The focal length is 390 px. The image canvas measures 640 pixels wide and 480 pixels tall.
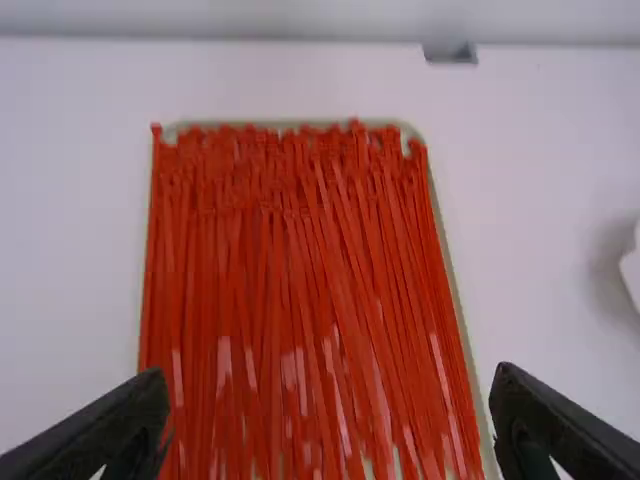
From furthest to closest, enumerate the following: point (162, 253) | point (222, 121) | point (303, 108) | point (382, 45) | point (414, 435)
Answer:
point (382, 45)
point (303, 108)
point (222, 121)
point (162, 253)
point (414, 435)

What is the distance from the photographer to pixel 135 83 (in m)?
0.391

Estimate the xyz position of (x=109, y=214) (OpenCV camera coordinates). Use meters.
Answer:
(-0.189, -0.025, 0.334)

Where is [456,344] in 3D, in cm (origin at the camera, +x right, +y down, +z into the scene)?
(10.7, 8.4, 32.5)

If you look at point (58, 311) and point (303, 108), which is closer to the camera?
point (58, 311)

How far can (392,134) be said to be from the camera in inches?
15.61

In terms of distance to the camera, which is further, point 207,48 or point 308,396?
point 207,48

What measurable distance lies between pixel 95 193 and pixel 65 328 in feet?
0.386

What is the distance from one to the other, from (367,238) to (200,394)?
0.598 feet

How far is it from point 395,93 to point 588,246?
0.254m

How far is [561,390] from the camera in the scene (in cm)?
32.7

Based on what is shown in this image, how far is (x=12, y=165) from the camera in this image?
34.0 cm

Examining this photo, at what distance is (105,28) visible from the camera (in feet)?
1.378

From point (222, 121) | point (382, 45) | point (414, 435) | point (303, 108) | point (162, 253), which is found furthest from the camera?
point (382, 45)

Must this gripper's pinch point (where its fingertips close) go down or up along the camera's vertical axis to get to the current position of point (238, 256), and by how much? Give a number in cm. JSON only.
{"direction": "up", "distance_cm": 2.4}

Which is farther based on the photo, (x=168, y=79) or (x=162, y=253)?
(x=168, y=79)

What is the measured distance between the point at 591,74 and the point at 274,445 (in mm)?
552

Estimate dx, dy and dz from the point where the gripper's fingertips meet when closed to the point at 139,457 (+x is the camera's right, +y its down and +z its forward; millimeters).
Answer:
(-40, 11, -13)

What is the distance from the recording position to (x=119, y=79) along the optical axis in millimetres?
391

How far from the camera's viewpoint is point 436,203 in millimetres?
371

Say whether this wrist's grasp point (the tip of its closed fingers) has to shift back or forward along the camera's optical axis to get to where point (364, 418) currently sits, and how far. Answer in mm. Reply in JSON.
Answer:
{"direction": "forward", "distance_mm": 196}

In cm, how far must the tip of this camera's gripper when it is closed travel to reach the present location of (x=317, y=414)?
21.6

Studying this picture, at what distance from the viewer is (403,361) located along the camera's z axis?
0.312 metres

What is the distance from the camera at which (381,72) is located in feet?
1.442

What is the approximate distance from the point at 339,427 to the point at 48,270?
26.1 cm

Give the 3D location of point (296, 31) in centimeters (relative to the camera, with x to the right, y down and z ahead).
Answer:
(-3.7, -24.7, 45.0)

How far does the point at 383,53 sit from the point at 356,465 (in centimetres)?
42.1
